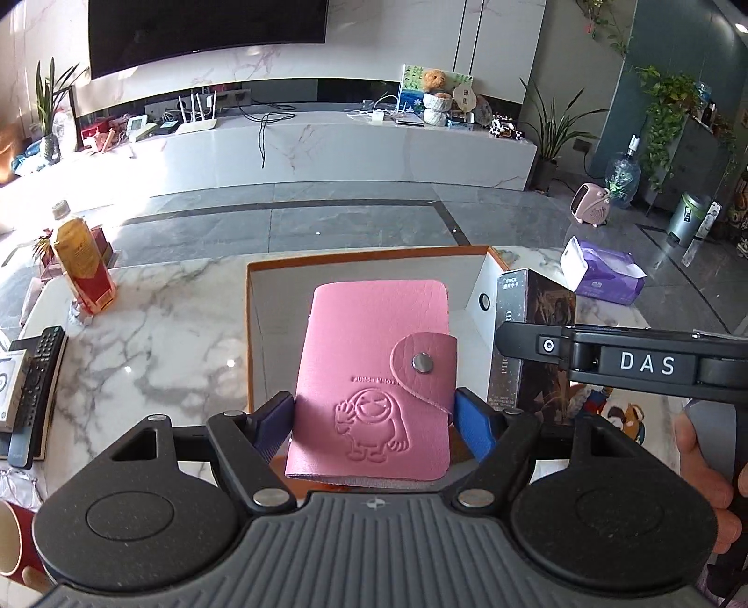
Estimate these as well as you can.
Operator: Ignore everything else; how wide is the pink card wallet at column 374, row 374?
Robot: approximately 6.5 centimetres
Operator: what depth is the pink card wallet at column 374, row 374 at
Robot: approximately 14.1 centimetres
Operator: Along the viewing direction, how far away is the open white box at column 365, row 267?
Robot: approximately 39.1 centimetres
